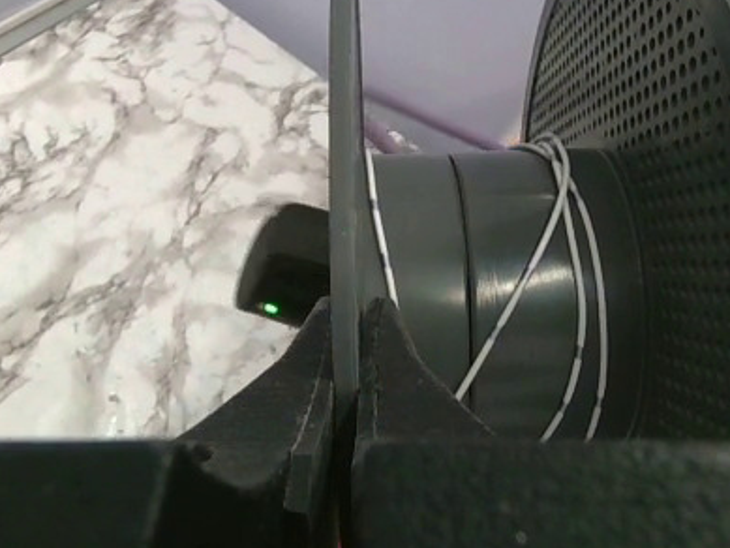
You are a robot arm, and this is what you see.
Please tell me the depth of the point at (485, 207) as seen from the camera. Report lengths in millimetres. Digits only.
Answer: 171
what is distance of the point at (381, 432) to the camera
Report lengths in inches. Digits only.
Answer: 3.2
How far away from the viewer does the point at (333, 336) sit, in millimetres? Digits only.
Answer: 112
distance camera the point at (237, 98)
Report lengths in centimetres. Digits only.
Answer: 78.5
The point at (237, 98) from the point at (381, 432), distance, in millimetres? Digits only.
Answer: 746
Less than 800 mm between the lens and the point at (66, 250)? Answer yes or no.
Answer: Yes.
